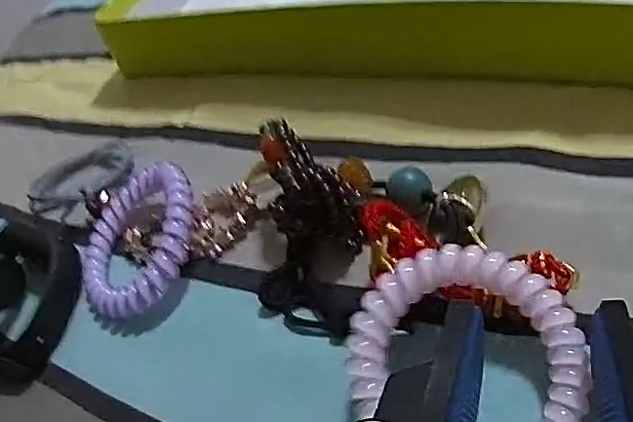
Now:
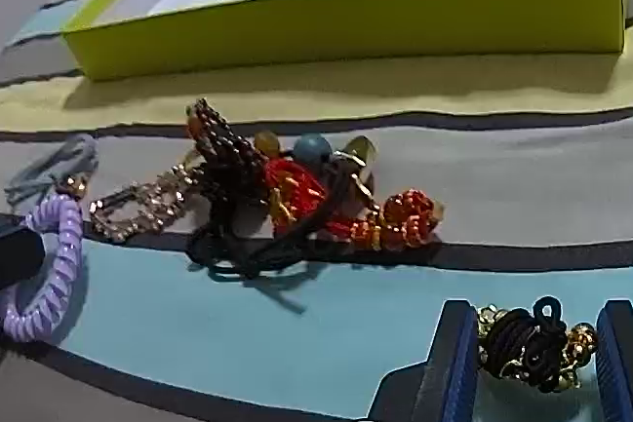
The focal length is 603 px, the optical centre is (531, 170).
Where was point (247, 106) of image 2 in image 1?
[320, 123]
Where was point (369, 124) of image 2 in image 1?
[469, 156]
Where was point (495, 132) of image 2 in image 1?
[621, 179]
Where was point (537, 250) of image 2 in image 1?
out of view
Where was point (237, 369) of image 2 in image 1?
out of view
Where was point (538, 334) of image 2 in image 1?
out of view
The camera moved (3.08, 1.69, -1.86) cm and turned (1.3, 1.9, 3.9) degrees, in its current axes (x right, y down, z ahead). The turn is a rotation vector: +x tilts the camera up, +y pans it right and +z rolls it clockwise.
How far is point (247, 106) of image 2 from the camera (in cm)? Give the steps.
Same point in image 1: (320, 123)
Lens distortion: too large to triangulate
Estimated depth ≈ 21.4 cm
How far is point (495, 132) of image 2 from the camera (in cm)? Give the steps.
Same point in image 1: (621, 179)
Lens distortion: small
Corrected for the turn = (621, 179) rotated by (-1.3, -1.9, -3.9) degrees = (602, 187)
Shift in x = 602 - 495 = 107 px
Pixels from centre = 602 - 531 = 71 px
Depth = (focal length * move right - pixels from centre * move ahead) / shift = (603 * 3.08 - 71 * (-1.86)) / 107 = (1857.24 - (-132.06)) / 107 = 1989.3 / 107 = 18.6 cm
